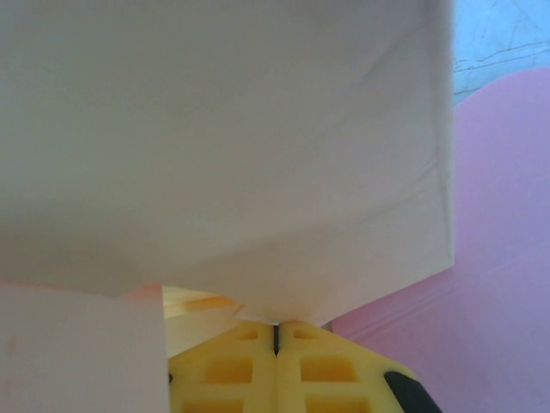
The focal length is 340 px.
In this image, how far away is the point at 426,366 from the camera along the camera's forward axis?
86mm

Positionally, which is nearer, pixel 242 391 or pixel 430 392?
pixel 242 391

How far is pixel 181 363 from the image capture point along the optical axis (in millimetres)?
66

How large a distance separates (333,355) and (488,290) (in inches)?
1.72

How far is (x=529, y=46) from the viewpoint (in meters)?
0.082

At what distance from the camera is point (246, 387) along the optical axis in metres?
0.058

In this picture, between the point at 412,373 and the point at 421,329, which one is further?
the point at 421,329

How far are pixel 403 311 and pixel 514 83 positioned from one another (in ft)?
0.209

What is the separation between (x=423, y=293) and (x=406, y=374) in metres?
0.032

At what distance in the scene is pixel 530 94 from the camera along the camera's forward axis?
81mm

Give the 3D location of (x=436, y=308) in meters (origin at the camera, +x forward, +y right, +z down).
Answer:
(0.086, 0.043, 0.026)

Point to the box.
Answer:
[258, 155]

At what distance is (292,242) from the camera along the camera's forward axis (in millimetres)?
72

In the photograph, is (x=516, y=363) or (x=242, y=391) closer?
(x=242, y=391)

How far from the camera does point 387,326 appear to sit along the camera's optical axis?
91 millimetres

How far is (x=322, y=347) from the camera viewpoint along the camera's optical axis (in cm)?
7.2

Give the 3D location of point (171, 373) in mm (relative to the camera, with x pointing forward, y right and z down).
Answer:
(63, -19, 31)
